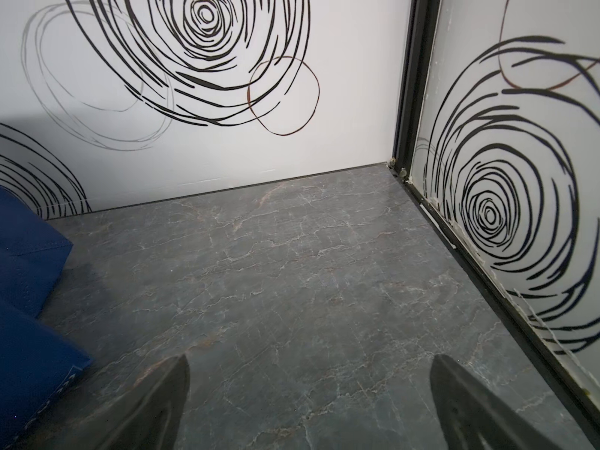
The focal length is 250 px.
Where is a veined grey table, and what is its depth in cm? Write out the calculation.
Pixel: (308, 272)
Opposite edges: (45, 307), (490, 307)
Size in the image = 490 − 45 = 445 px
Actual size ≈ 50.2 cm
Depth = focal length × actual size ÷ size in the image = 250 × 50.2 ÷ 445 = 28.2 cm
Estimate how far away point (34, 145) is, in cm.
42.5
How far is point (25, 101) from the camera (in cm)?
38.8
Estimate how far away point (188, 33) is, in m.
0.37
